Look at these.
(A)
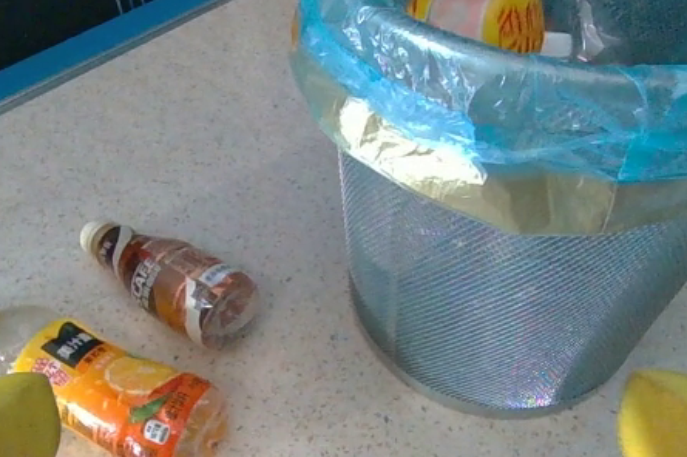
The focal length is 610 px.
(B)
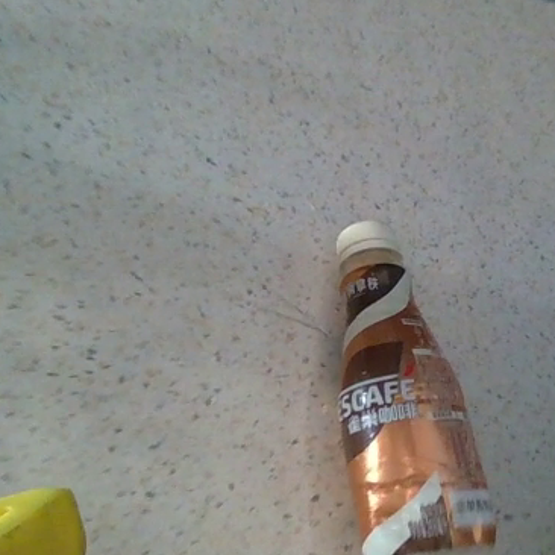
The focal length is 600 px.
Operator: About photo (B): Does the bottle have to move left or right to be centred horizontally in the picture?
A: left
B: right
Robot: A
